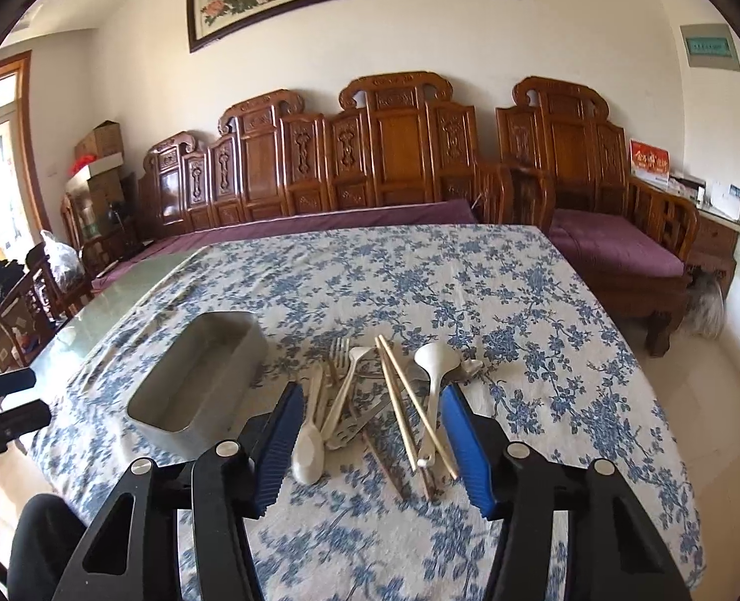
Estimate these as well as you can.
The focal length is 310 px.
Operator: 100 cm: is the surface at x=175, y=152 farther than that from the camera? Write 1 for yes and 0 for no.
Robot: 1
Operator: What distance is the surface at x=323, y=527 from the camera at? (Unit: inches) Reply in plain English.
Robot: The camera sees the surface at x=323, y=527 at a depth of 8.0 in.
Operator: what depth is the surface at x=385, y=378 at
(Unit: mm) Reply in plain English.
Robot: The camera sees the surface at x=385, y=378 at a depth of 332 mm.
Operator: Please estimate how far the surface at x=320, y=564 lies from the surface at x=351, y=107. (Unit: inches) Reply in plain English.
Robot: Measured in 3D, the distance from the surface at x=320, y=564 to the surface at x=351, y=107 is 61.0 in.
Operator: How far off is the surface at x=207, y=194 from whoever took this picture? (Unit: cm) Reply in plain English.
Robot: Along the camera's viewing axis, the surface at x=207, y=194 is 152.0 cm out.
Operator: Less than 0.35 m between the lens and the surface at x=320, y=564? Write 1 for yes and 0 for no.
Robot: 1
